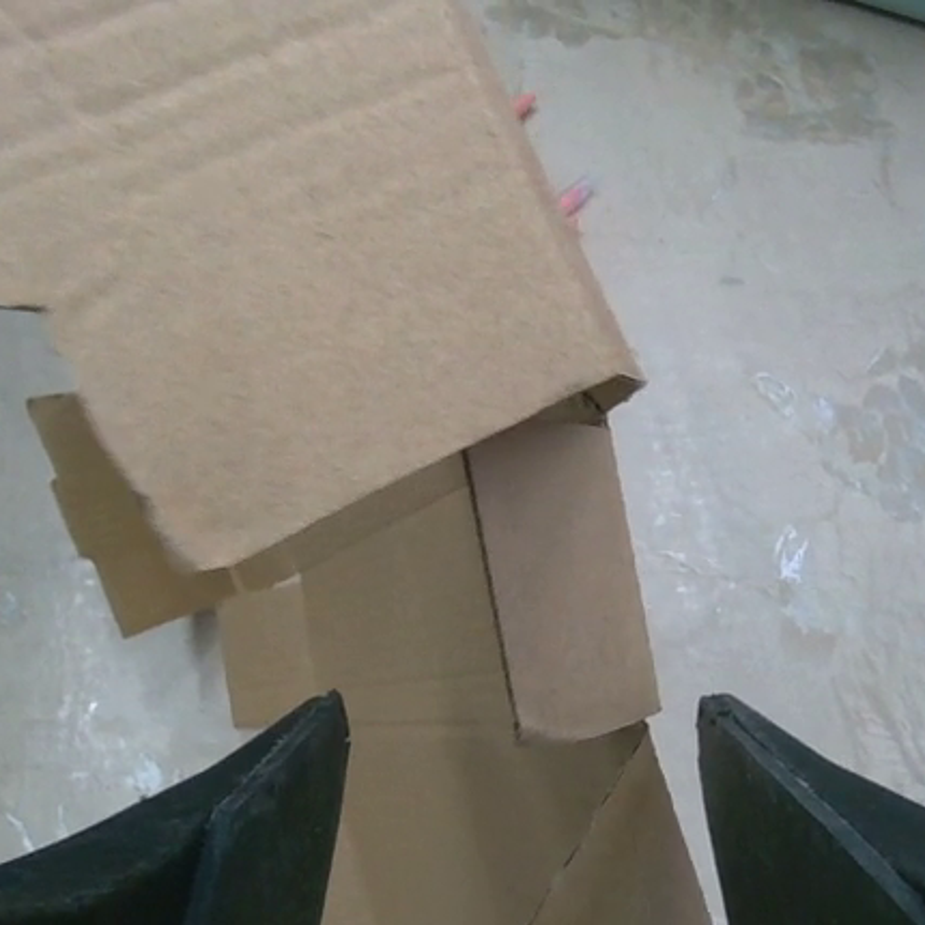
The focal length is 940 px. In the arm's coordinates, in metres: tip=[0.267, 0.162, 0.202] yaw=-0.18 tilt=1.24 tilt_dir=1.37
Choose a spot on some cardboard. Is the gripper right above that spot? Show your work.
Cardboard: pixel (375, 274)
Spot straight below the gripper: (520, 756)
Offset right in the picture ≈ -0.018 m
Offset up in the picture ≈ 0.023 m
Picture right, in the arm's axes = (cos(yaw), sin(yaw)) = (cos(-0.18), sin(-0.18)) = (0.984, -0.179)
Picture up, in the arm's axes = (-sin(yaw), cos(yaw)) = (0.179, 0.984)
Move = offset right × picture right + offset up × picture up = -0.018 × (0.984, -0.179) + 0.023 × (0.179, 0.984) = (-0.014, 0.026) m
Target = tip + move = (0.267, 0.162) + (-0.014, 0.026) = (0.253, 0.188) m
Length of the move = √((-0.014)² + 0.026²) = 0.030 m
Lined up (within 0.02 m)? 0.030 ≥ 0.02, so no
